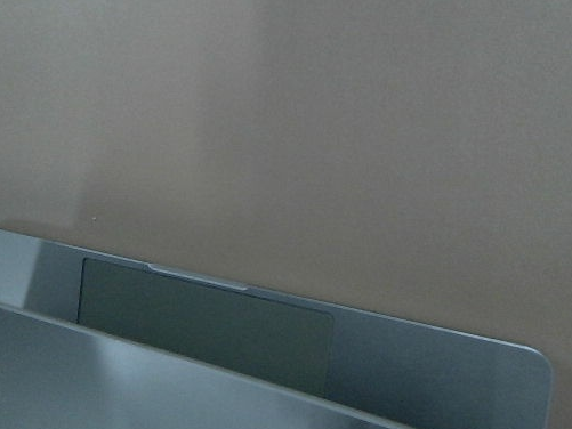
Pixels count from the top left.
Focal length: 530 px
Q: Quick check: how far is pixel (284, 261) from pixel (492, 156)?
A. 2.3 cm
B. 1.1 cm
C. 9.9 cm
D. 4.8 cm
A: C
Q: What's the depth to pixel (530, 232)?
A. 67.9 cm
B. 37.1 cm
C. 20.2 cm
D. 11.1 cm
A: C
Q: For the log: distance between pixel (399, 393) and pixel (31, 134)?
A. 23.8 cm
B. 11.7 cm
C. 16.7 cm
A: A
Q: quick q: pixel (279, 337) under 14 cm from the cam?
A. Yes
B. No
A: B
